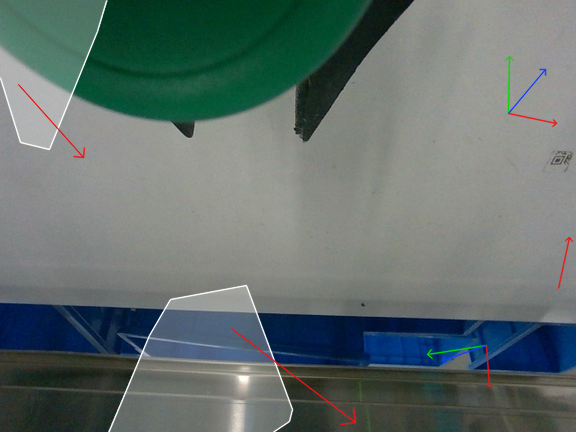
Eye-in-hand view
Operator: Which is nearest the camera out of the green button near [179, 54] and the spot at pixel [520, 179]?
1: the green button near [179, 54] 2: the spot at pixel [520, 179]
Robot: 1
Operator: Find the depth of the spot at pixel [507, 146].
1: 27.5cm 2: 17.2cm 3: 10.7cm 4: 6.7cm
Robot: 1
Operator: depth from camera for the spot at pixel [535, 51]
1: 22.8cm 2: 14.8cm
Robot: 1
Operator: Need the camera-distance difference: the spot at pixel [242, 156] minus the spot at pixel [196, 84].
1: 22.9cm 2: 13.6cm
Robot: 1
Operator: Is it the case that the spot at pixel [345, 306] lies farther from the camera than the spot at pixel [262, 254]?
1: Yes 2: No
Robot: 1
